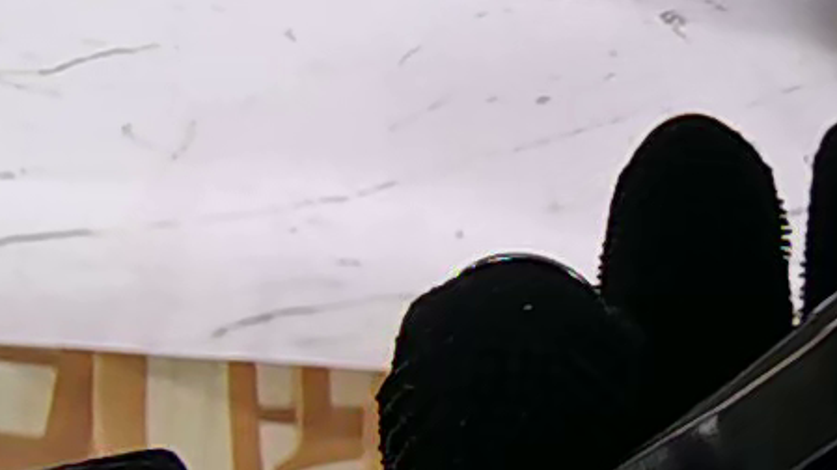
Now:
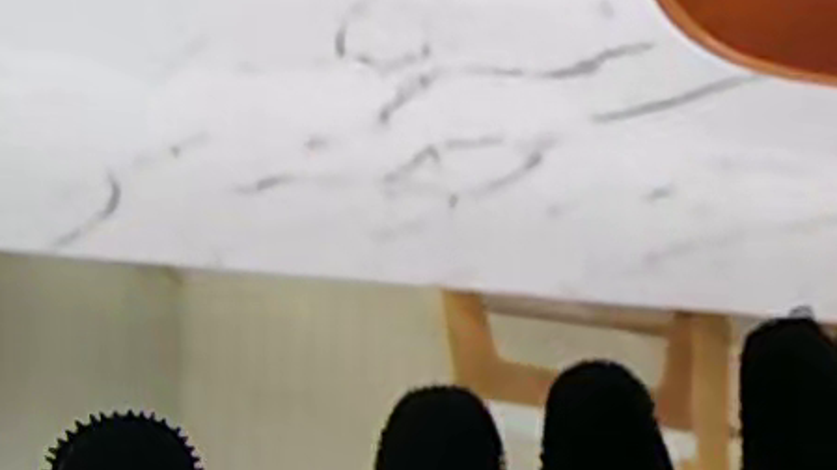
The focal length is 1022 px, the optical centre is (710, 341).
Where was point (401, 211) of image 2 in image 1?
out of view
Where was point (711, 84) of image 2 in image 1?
out of view
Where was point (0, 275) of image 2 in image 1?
out of view
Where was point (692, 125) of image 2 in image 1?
out of view
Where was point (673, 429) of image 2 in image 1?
out of view
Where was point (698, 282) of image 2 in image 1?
out of view
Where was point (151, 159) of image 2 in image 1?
out of view
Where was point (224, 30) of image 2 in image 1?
out of view
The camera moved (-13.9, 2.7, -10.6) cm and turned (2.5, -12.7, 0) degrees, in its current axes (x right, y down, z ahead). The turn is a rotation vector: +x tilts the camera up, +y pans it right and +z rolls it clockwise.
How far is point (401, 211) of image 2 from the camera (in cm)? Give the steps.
Same point in image 1: out of view, so can't triangulate
Depth by eye ≈ 37.2 cm
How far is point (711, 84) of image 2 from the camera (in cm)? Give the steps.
Same point in image 1: out of view, so can't triangulate
Depth by eye ≈ 26.4 cm
